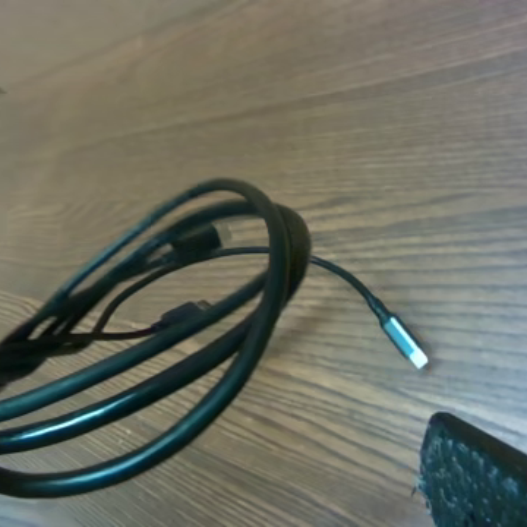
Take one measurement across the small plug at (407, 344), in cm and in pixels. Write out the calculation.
Actual span ~ 3.1 cm
Endpoints: (387, 319), (423, 365)
Apparent span = sqrt((423 - 387)**2 + (365 - 319)**2) = 58 px
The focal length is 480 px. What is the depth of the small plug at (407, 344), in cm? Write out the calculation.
Distance from the camera = focal length * actual span / apparent span = 480 * 3.1 / 58 = 25.7 cm
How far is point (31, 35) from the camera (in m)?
0.73
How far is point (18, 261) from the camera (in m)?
0.61
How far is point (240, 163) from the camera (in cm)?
41.3
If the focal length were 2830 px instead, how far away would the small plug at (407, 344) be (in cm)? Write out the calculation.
Distance from the camera = focal length * actual span / apparent span = 2830 * 3.1 / 58 = 151.3 cm
